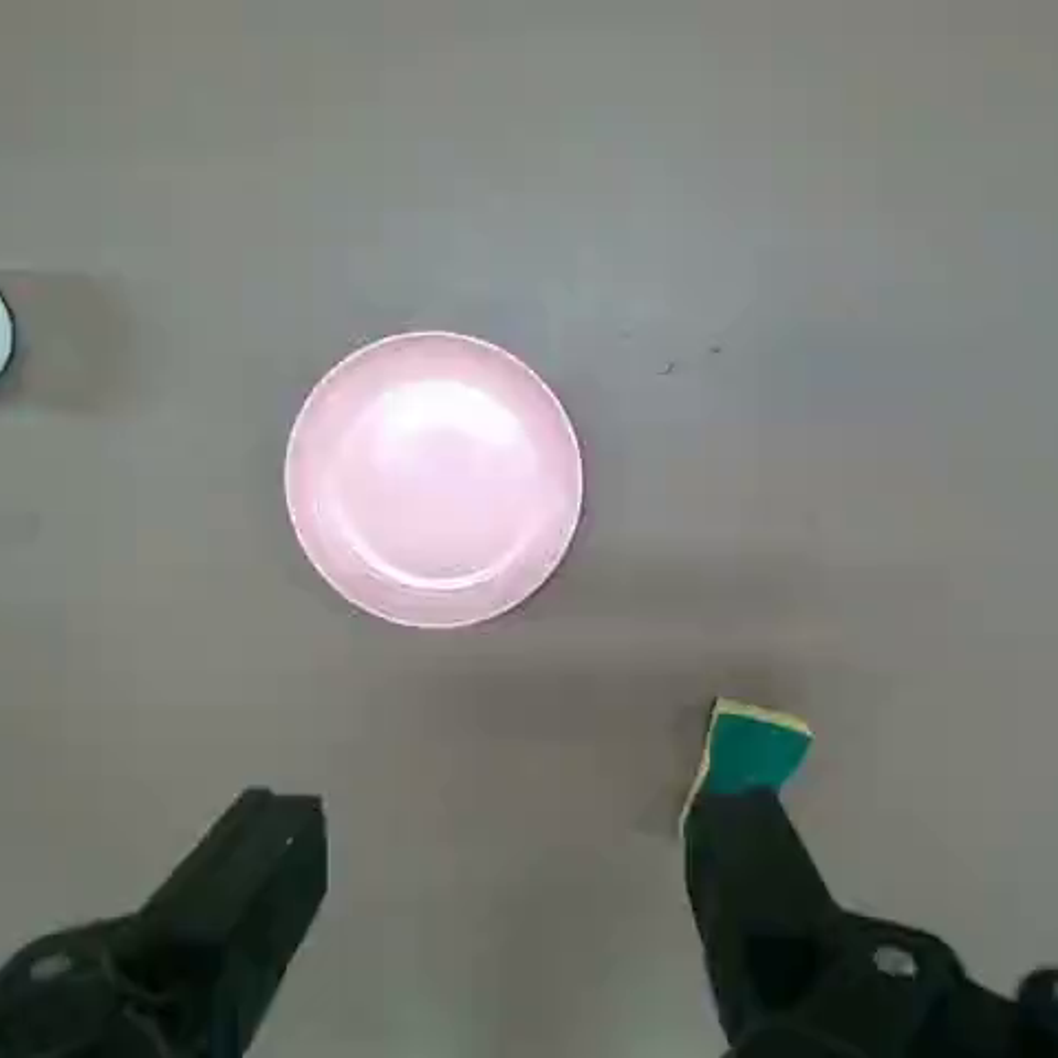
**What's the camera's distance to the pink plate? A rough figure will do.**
Approximately 59cm.

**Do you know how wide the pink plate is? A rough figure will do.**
Approximately 20cm.

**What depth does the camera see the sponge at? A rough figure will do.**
Approximately 59cm.

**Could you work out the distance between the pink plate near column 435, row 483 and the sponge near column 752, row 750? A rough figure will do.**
Approximately 29cm.

